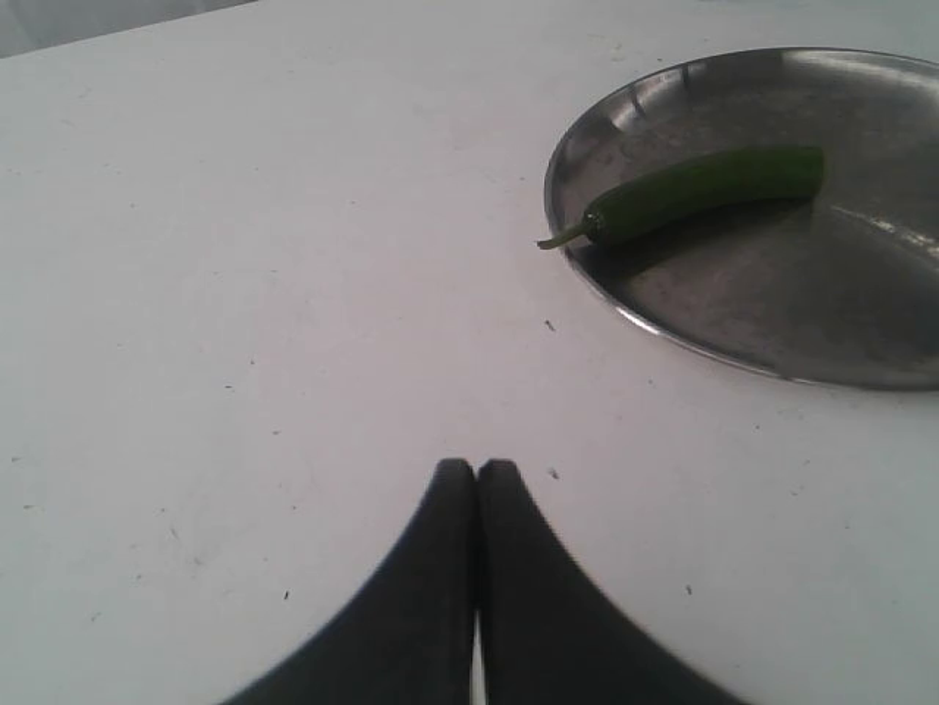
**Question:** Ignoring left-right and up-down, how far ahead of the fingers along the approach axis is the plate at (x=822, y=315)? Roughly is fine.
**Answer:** 7 inches

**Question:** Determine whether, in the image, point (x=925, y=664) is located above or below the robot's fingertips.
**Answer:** Below

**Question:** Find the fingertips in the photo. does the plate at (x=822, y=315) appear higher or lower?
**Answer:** Higher

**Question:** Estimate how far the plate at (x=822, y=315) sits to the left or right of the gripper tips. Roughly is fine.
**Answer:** Right: 6 inches

